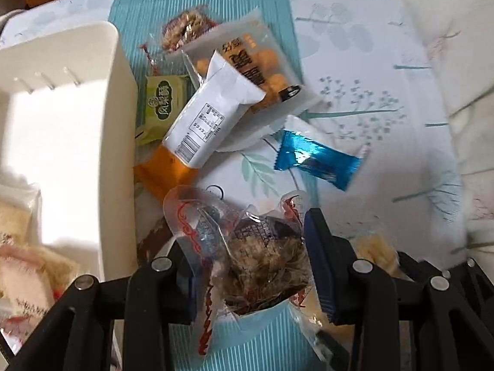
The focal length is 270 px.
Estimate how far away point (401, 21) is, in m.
0.323
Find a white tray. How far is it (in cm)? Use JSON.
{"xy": [67, 141], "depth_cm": 22.1}
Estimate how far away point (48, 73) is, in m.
0.205
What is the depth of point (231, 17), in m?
0.281
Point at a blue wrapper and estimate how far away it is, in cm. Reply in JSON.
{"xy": [301, 153], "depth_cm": 23.3}
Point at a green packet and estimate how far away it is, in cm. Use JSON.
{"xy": [167, 94], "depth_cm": 23.2}
